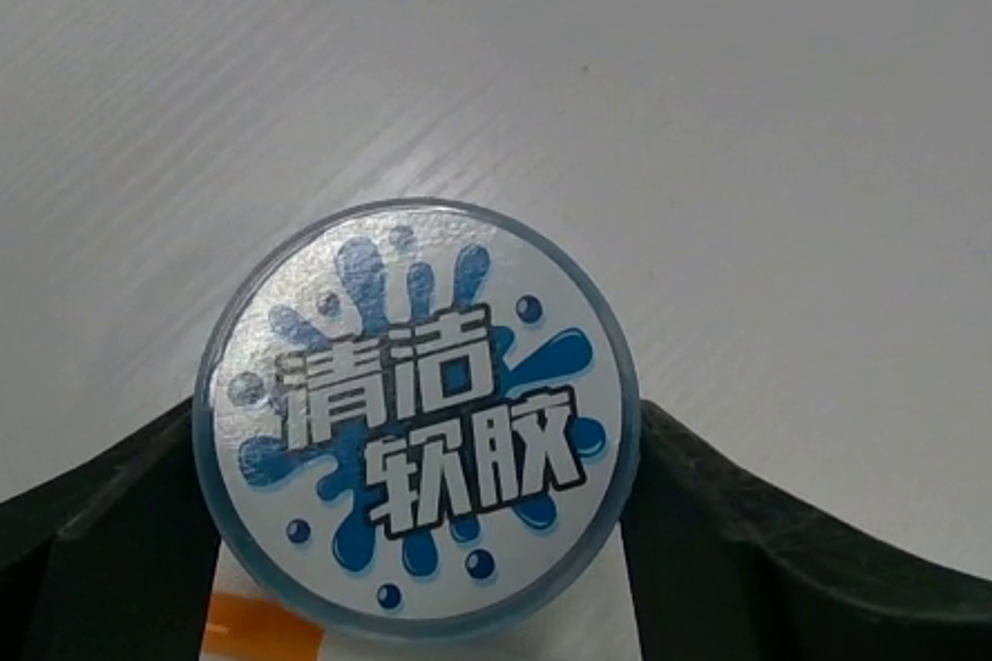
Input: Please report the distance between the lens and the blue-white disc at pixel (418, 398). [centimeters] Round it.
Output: 12 centimeters
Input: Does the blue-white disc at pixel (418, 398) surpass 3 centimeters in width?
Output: yes
